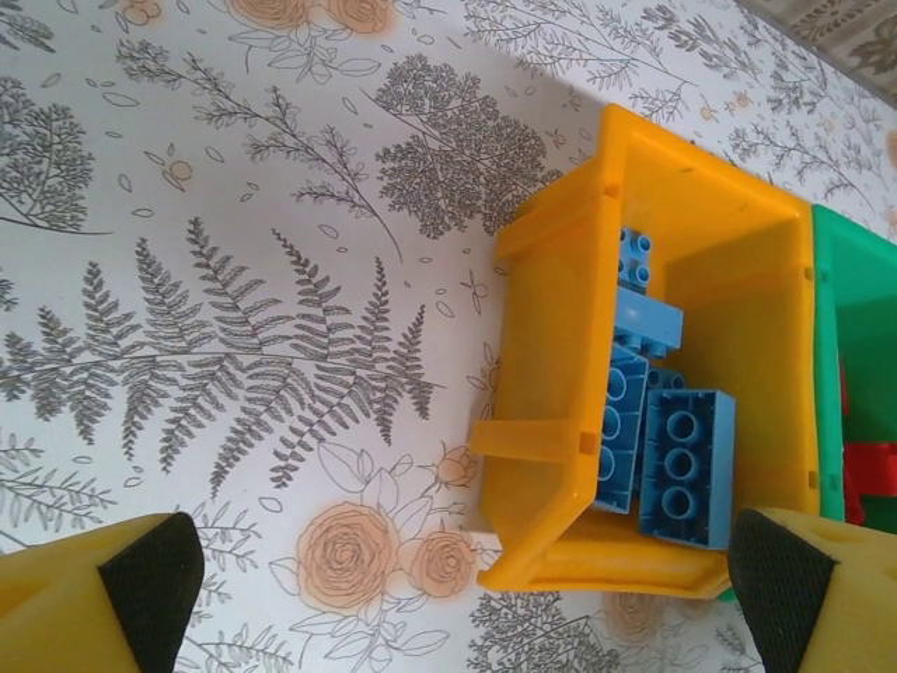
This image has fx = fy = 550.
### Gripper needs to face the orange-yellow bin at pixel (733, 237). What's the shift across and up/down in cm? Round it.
Translate 13cm to the right and 0cm up.

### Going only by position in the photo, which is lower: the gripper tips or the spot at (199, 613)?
The spot at (199, 613) is lower in the photo.

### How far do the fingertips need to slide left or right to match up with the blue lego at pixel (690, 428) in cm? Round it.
Probably 10cm to the right.

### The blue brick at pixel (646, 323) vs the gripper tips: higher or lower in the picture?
In the picture, the blue brick at pixel (646, 323) appears higher than the gripper tips.

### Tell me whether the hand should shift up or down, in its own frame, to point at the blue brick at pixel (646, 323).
It's down.

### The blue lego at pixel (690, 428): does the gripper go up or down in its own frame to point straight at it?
Move down.

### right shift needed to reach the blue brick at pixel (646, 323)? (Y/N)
Y

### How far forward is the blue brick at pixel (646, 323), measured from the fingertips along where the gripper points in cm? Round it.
16cm from the fingertips.

